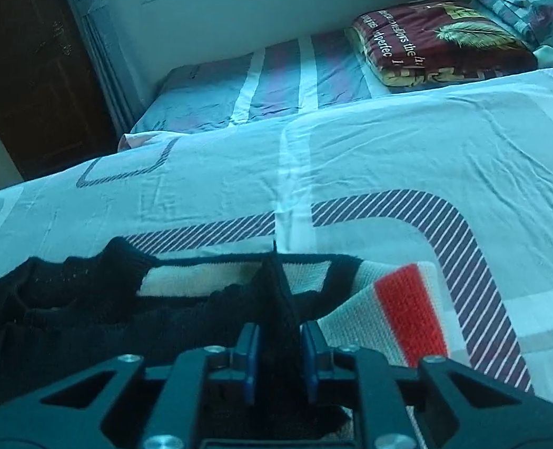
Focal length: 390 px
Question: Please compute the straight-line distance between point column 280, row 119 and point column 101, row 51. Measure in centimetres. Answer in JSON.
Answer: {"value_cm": 155.5}

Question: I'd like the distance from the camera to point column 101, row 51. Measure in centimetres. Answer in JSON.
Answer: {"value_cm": 151.3}

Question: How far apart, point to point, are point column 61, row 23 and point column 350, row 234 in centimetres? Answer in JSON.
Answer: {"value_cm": 197.8}

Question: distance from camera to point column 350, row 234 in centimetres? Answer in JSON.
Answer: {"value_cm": 22.2}

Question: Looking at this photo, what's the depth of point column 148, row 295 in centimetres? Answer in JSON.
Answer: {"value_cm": 21.6}

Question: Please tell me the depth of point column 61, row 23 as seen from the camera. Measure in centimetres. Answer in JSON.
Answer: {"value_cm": 153.0}

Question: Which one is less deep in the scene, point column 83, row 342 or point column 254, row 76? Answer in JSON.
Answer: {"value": "point column 83, row 342"}

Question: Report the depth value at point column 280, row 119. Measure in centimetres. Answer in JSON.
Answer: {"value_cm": 35.9}

